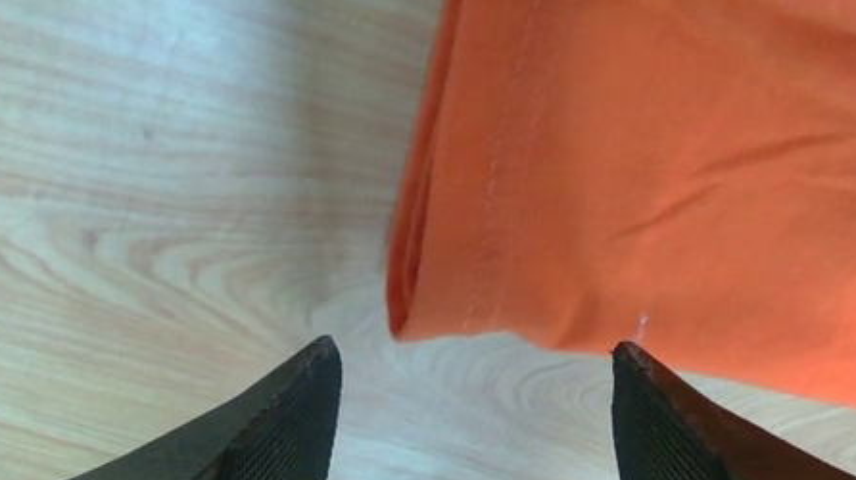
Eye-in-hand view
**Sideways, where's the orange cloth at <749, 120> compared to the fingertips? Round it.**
right by 5 cm

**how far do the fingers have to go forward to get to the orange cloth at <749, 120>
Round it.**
3 cm

